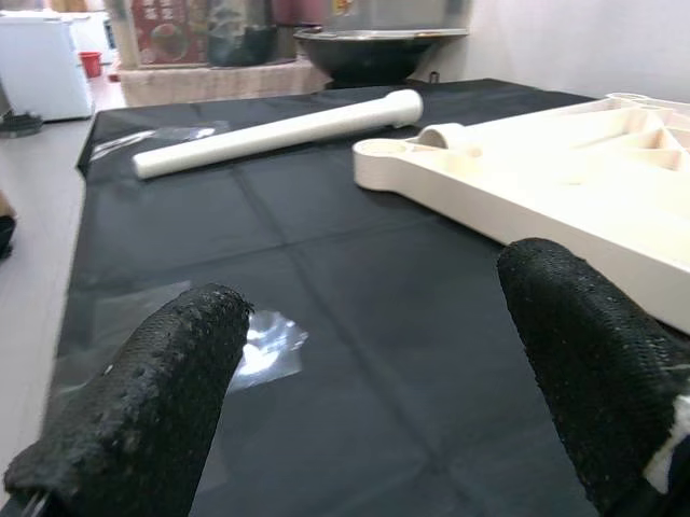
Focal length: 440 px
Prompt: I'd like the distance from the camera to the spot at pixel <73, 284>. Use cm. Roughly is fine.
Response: I'd estimate 30 centimeters.

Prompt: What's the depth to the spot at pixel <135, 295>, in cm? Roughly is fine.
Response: About 28 centimeters.

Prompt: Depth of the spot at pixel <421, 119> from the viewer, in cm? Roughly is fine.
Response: I'd estimate 66 centimeters.

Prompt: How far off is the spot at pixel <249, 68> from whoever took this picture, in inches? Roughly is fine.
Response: The camera is 48 inches from the spot at pixel <249, 68>.

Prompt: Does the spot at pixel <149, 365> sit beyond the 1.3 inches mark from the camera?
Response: yes

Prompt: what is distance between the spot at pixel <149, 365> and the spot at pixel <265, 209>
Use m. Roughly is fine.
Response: They're about 0.34 meters apart.

